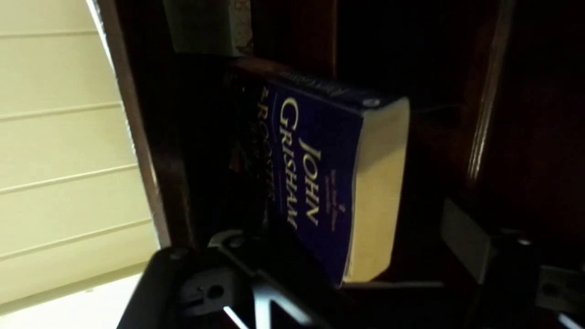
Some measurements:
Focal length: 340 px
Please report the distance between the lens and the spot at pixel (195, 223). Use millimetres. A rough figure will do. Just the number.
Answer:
194
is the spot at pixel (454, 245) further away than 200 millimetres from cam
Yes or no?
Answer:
no
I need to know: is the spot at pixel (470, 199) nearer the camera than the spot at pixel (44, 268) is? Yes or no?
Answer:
yes
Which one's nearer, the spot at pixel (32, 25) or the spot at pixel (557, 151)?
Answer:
spot at pixel (557, 151)
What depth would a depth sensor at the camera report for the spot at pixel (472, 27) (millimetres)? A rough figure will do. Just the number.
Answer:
252
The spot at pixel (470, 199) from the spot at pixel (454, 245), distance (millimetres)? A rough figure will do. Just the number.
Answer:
163
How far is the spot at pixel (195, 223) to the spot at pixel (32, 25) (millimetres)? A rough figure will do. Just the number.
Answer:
326
